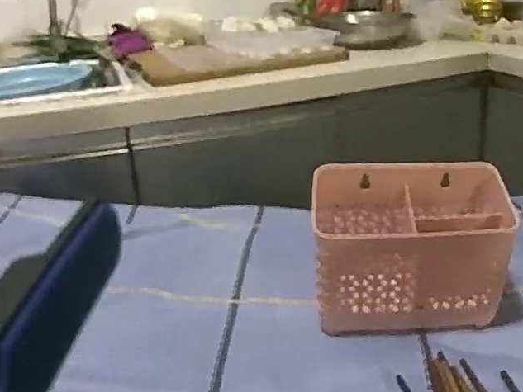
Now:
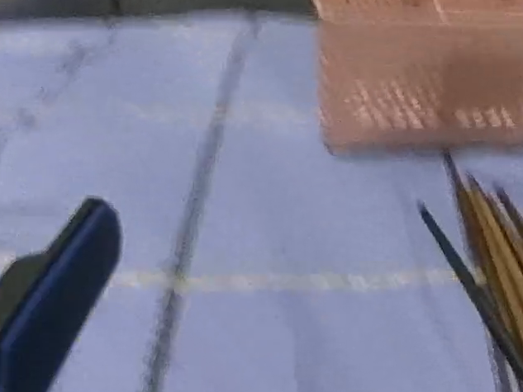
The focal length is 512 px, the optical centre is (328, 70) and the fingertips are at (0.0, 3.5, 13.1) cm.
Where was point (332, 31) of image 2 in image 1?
[326, 244]
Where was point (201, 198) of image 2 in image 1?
[222, 369]
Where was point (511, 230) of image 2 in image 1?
out of view
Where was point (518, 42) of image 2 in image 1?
[479, 244]
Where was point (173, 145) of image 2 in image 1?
[197, 324]
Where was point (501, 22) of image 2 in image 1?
[465, 230]
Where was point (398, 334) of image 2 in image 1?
out of view
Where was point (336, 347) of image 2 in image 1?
out of view
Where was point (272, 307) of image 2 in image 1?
out of view
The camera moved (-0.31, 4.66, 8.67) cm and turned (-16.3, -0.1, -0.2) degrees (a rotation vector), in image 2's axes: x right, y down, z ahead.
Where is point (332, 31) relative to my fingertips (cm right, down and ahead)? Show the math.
Match in image 1: (326, 244)
Lens distortion: too large to triangulate
Depth ≈ 30.0 cm
Right of the camera = (x - centre x) * depth / focal length = (332 - 328) * 30.0 / 512 = 0.2 cm
Down from the camera = (y - centre y) * depth / focal length = (31 - 70) * 30.0 / 512 = -2.3 cm
Offset = (right, down, depth) - fingertips = (0.2, -2.3, 30.0) - (0.0, 3.5, 13.1) = (0.2, -5.8, 16.9) cm
Between the fingers? no
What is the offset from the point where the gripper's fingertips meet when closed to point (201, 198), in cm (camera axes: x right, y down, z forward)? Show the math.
Match in image 1: (222, 369)
Lens distortion: too large to triangulate
Depth ≈ 30.1 cm
Right of the camera ≈ -7.8 cm
Down from the camera ≈ 7.9 cm
Offset = (right, down, depth) - fingertips = (-7.8, 7.9, 30.1) - (0.0, 3.5, 13.1) = (-7.8, 4.4, 17.0) cm
Between the fingers? no
